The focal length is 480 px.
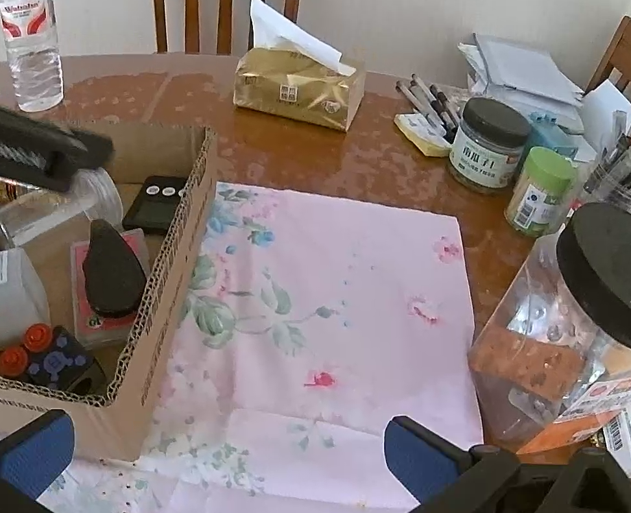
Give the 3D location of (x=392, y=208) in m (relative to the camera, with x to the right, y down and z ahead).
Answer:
(0.070, -0.044, 0.433)

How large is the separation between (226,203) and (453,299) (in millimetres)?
204

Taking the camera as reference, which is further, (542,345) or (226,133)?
(226,133)

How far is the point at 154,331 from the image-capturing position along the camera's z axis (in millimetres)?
246

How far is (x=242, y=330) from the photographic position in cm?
32.1

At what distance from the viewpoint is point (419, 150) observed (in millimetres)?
515

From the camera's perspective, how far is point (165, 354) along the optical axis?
11.15 inches

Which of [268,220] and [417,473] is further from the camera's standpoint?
[268,220]

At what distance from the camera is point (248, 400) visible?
0.934 ft

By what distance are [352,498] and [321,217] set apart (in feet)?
0.768

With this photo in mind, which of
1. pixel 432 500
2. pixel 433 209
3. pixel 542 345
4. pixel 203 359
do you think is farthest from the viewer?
pixel 433 209

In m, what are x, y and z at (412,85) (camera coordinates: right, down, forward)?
(0.138, -0.234, 0.627)

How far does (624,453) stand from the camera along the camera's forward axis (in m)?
0.258

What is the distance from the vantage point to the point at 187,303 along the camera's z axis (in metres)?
0.330

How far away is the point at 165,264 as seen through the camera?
25.9cm

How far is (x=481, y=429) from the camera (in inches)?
11.48

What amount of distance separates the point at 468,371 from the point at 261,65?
37.6 centimetres

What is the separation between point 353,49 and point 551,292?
1.159 meters

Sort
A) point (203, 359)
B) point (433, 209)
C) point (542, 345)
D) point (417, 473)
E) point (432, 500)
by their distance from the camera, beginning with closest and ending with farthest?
point (432, 500) < point (417, 473) < point (542, 345) < point (203, 359) < point (433, 209)

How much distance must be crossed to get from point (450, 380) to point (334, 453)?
98mm

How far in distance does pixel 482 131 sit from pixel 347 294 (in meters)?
0.220

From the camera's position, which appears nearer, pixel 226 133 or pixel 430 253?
pixel 430 253

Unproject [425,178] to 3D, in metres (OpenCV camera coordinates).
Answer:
(0.113, -0.080, 0.480)
